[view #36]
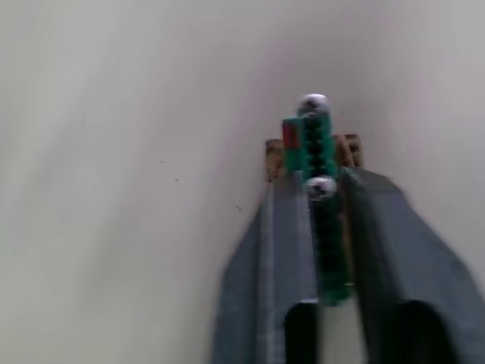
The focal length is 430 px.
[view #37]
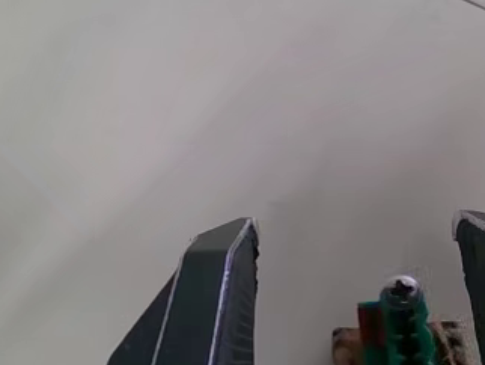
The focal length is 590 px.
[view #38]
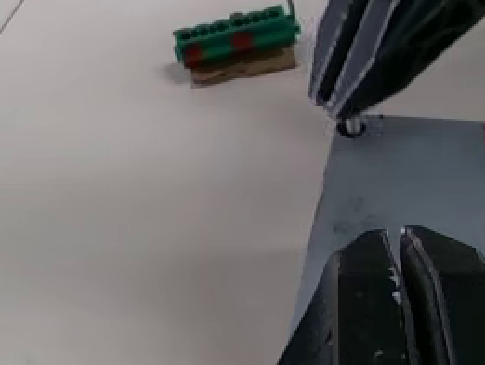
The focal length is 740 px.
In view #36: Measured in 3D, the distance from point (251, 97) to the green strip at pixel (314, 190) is four centimetres.
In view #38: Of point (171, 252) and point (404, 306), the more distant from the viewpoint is point (171, 252).
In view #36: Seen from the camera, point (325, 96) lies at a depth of twelve centimetres.
